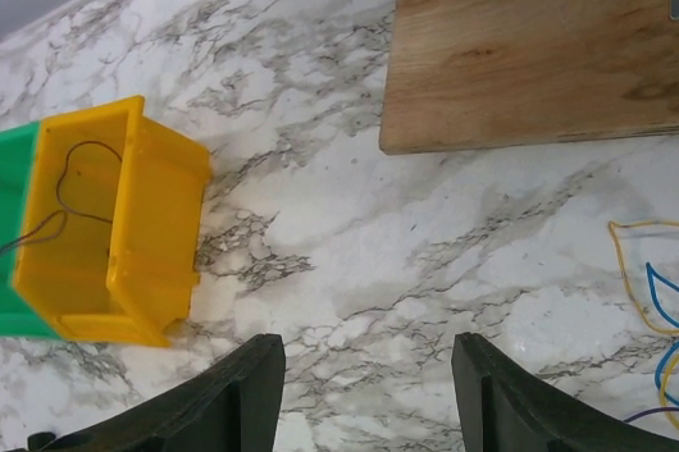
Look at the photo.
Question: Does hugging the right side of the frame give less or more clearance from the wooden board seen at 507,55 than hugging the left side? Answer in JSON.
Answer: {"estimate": "less"}

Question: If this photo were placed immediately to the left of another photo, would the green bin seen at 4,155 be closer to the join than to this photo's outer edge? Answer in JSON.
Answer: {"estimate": "no"}

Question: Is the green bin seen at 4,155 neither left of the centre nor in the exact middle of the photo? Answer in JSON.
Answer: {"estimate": "no"}

